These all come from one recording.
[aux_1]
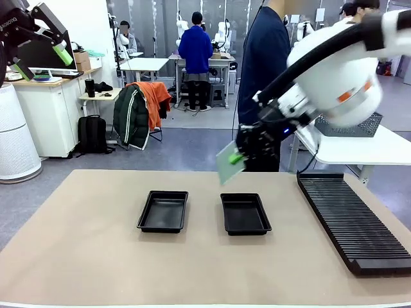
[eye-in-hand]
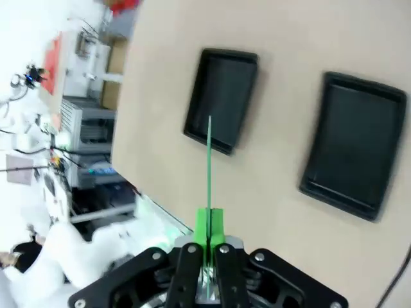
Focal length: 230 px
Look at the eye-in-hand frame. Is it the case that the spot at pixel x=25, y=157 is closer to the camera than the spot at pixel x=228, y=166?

No.

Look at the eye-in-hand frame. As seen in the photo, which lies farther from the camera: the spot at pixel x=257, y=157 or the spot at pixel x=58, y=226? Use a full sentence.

Of the spot at pixel x=257, y=157 and the spot at pixel x=58, y=226, the one sitting further away is the spot at pixel x=58, y=226.

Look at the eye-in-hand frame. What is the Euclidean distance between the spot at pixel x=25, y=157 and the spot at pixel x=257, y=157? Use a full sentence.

The direct distance between the spot at pixel x=25, y=157 and the spot at pixel x=257, y=157 works out to 255.4 cm.

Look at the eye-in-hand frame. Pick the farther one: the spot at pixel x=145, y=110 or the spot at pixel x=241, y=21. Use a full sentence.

Of the spot at pixel x=145, y=110 and the spot at pixel x=241, y=21, the more remote from the camera is the spot at pixel x=145, y=110.

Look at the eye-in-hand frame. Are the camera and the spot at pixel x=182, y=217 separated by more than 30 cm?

Yes.

